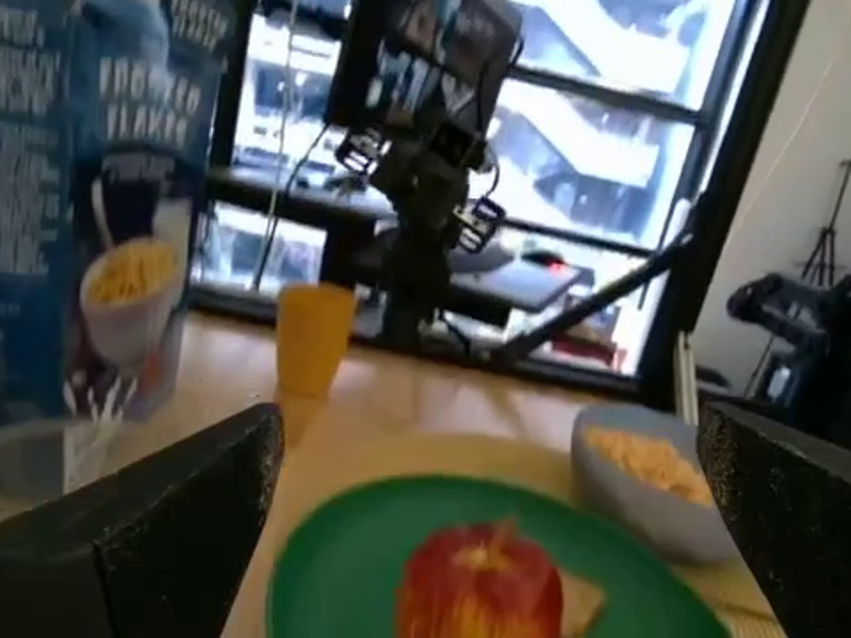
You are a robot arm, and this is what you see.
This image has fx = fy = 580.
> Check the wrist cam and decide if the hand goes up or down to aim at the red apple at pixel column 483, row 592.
Down, in its own frame.
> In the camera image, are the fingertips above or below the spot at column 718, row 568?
The fingertips appear above the spot at column 718, row 568 in the camera image.
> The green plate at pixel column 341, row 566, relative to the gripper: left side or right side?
Left!
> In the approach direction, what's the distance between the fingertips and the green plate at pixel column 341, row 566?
174 mm from the fingertips.
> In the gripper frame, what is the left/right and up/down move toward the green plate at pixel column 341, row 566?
Shift 66 mm to the left and 196 mm down.
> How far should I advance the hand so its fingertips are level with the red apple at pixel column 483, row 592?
Still 90 mm.
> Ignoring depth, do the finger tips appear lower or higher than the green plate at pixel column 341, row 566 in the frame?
In the frame, the finger tips appear higher than the green plate at pixel column 341, row 566.
